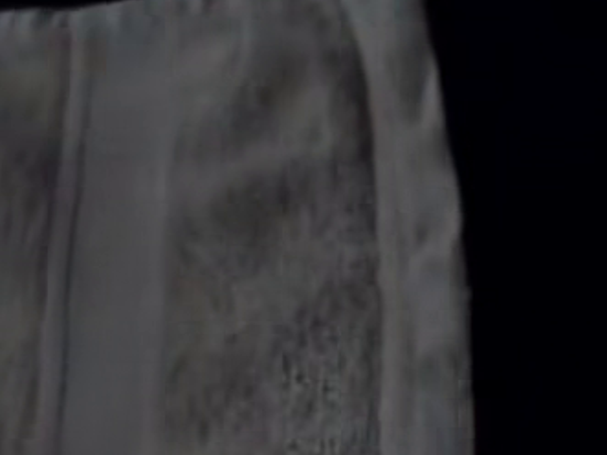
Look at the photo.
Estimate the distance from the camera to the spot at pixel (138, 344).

Around 203 millimeters.

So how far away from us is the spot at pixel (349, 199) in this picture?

Around 212 millimeters.

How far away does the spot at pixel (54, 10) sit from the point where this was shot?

Around 249 millimeters.

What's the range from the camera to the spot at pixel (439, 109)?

Around 220 millimeters.

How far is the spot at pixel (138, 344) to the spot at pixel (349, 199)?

Around 53 millimeters.

